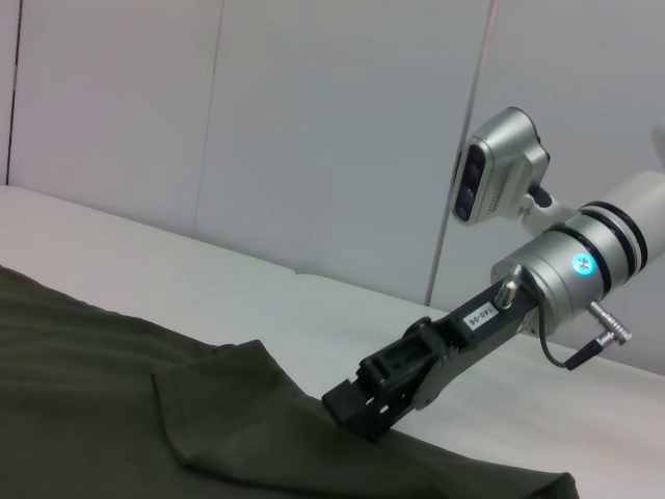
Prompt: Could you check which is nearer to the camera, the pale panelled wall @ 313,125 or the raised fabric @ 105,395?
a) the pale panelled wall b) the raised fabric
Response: b

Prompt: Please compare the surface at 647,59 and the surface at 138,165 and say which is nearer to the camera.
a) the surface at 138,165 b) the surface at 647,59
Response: b

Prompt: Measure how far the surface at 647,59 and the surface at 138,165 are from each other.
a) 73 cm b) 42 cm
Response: a

